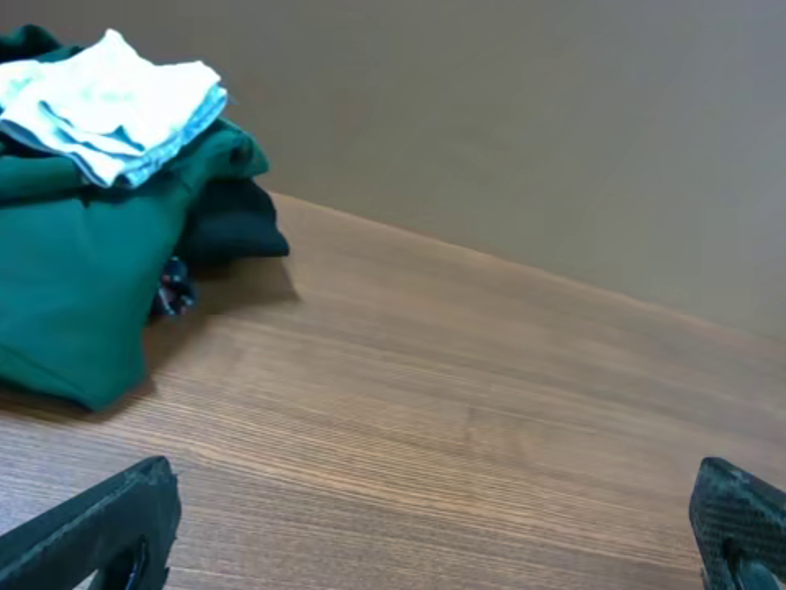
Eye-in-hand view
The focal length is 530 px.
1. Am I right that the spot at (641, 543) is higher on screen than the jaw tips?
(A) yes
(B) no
B
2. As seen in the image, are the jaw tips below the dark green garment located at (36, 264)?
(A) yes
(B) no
A
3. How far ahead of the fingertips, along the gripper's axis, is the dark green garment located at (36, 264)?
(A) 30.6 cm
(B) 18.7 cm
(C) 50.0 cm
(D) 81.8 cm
B
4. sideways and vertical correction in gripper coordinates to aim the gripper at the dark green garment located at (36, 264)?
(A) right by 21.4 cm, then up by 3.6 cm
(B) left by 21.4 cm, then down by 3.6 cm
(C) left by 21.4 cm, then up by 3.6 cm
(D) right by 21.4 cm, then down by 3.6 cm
B
